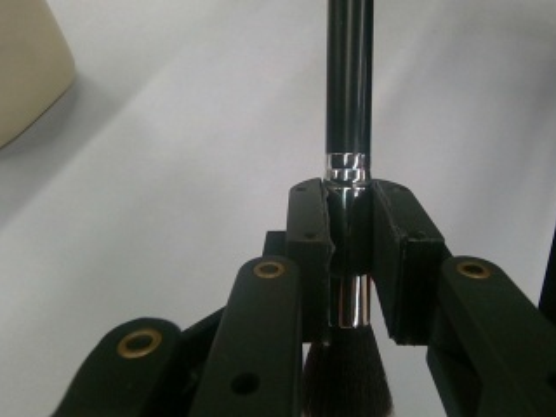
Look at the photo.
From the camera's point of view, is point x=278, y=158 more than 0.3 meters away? no
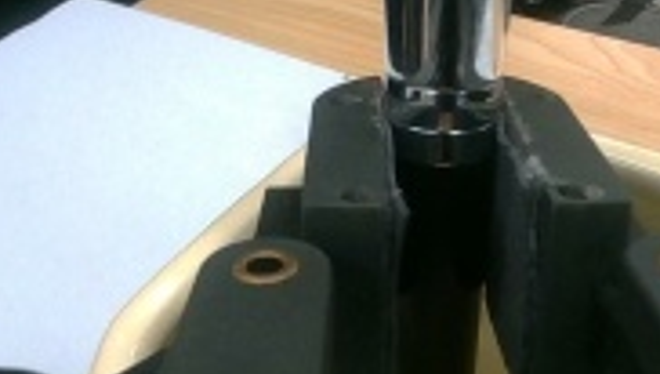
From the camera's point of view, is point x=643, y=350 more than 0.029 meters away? yes
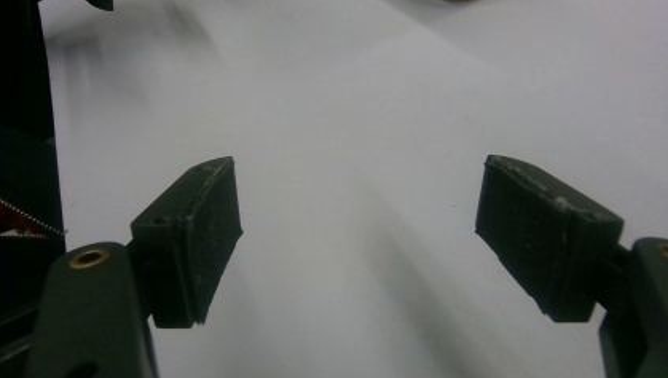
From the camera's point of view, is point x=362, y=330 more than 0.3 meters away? no
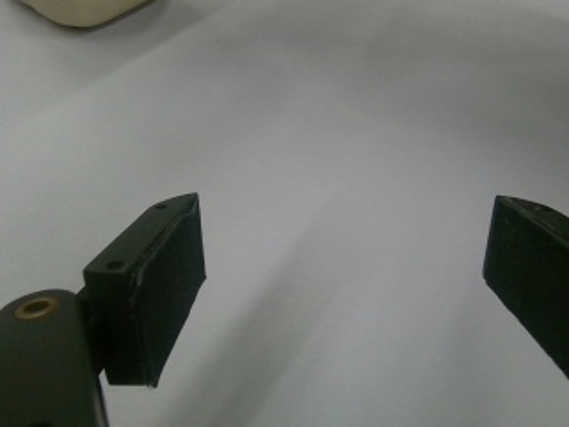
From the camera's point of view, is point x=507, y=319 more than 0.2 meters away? no
